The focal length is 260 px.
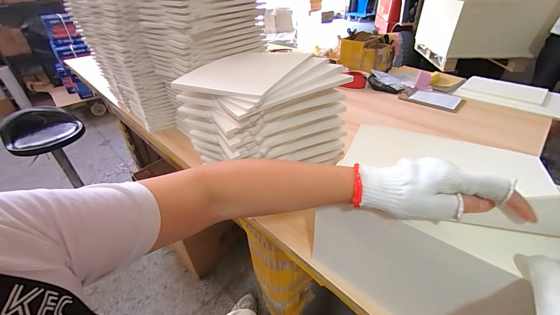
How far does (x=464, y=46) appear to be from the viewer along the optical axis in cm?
184.9

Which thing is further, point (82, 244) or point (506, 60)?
point (506, 60)

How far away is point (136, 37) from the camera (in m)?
0.70

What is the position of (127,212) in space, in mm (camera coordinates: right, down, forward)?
(-145, 52, 243)

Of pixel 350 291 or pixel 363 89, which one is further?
pixel 363 89

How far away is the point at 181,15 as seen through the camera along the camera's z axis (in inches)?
22.57

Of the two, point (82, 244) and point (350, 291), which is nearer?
point (82, 244)

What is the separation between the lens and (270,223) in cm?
55.4

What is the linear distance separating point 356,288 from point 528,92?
110.1cm

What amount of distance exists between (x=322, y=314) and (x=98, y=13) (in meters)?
1.38

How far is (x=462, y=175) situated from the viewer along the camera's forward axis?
25.3 centimetres

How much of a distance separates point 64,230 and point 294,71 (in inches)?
16.38

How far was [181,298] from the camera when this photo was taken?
3.977 ft

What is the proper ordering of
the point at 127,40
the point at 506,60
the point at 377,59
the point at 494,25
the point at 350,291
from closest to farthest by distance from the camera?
the point at 350,291, the point at 127,40, the point at 377,59, the point at 494,25, the point at 506,60

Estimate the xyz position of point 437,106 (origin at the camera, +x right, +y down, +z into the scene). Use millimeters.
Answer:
(591, -192, 966)

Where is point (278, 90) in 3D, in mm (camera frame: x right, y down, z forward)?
(-3, -115, 440)

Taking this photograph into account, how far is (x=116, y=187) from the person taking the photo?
0.26 m

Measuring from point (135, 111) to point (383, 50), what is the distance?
1101mm

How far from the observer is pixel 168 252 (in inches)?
54.88

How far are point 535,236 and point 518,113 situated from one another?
2.820 ft

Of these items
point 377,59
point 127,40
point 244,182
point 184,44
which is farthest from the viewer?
point 377,59

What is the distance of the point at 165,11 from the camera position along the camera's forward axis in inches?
23.59

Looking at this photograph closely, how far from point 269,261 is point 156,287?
33.67 inches
